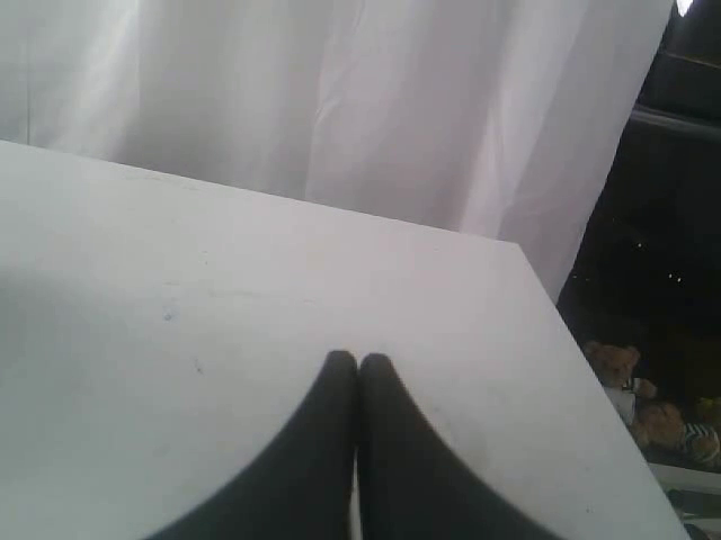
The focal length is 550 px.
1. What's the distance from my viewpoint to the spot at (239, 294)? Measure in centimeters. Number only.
51.0
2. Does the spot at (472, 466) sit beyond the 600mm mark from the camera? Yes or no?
No.
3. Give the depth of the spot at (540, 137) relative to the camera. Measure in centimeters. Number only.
76.9
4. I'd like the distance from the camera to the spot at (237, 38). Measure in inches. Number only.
28.2
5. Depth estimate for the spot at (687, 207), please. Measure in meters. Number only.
1.445
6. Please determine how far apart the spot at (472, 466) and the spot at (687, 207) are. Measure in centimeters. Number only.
133.7
